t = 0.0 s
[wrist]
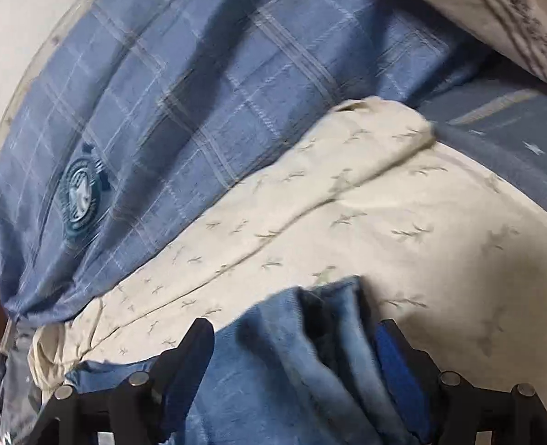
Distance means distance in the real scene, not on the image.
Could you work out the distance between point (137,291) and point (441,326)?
37.9 cm or so.
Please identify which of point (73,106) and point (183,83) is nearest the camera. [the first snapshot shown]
Point (183,83) is in front.
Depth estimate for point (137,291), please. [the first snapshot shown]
That's 36.6 cm.
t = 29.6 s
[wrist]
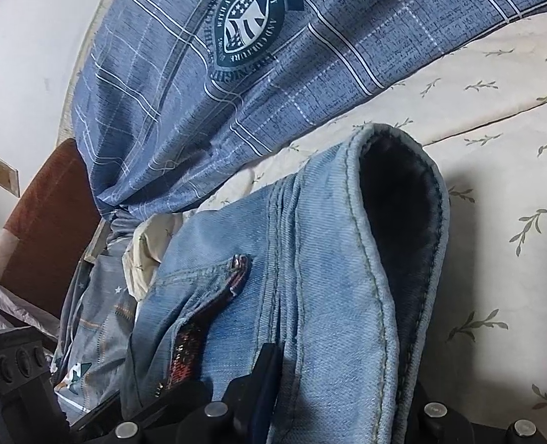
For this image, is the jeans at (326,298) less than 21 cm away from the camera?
yes
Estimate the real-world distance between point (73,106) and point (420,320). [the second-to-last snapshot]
Estimated: 51.2 cm.
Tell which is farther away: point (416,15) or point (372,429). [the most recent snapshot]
Point (416,15) sits farther back.
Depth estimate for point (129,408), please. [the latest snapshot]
15.6 cm from the camera.
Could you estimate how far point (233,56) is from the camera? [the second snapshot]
31.6 cm, roughly.
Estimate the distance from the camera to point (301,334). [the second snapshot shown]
Approximately 10.0 cm.
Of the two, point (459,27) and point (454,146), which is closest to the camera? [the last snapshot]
Going with point (454,146).
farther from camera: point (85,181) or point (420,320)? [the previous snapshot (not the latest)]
It would be point (85,181).
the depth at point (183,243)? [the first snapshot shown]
It's 34.7 cm away.
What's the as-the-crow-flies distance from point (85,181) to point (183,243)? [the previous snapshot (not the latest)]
Around 20.8 cm.
